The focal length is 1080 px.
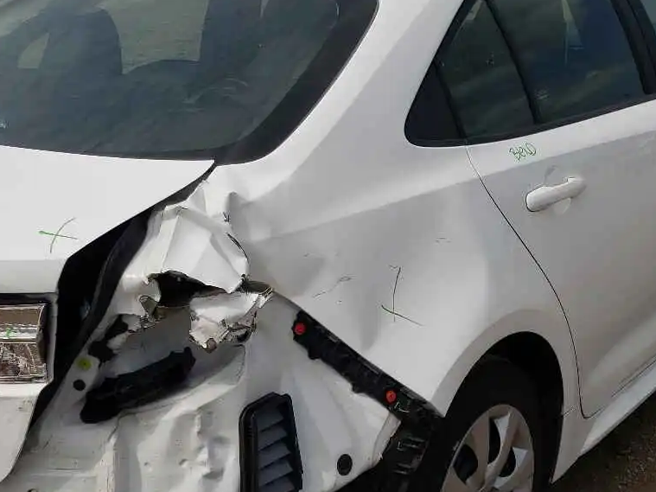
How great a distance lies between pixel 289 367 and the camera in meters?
2.12

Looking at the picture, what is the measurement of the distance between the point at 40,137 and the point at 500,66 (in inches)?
47.6

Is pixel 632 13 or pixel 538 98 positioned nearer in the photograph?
pixel 538 98

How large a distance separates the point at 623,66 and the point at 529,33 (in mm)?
468

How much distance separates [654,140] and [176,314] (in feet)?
5.91

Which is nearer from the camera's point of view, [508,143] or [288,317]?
[288,317]

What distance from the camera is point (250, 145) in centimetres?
225

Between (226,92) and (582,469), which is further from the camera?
(582,469)

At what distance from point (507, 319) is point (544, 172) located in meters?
0.44

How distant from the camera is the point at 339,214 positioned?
224 centimetres

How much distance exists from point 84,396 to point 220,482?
0.99 feet

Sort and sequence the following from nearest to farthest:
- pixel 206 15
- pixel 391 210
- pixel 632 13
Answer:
pixel 391 210
pixel 206 15
pixel 632 13

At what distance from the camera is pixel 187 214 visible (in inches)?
78.4

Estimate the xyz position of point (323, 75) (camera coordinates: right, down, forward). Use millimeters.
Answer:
(-11, -382, 2446)

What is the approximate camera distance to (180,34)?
274cm

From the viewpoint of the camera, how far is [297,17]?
2651mm

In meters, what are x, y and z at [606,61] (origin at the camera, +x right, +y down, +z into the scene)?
(0.83, -0.55, 3.29)

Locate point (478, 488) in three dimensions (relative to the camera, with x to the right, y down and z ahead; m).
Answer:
(0.36, 0.59, 2.64)

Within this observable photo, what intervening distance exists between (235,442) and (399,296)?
0.52 metres

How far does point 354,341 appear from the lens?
221cm

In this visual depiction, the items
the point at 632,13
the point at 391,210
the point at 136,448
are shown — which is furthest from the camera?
the point at 632,13

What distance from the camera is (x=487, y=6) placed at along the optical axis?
9.48 ft

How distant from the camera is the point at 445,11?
2.72 meters
